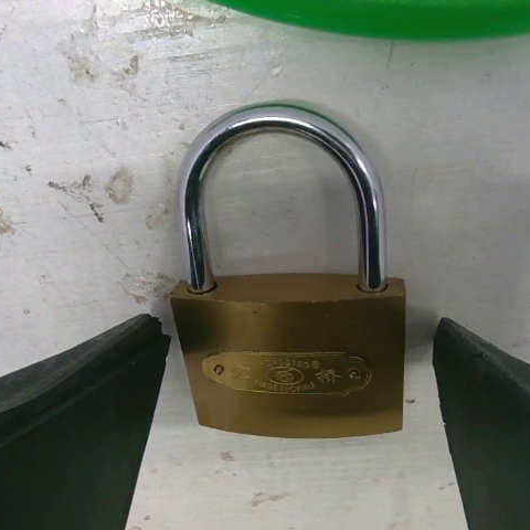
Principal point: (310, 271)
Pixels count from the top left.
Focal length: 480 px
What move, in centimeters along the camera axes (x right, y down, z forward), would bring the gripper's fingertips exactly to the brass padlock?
0.0, 0.2, -1.4
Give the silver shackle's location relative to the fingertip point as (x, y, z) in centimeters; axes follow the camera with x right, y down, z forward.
-0.5, -5.6, -2.7
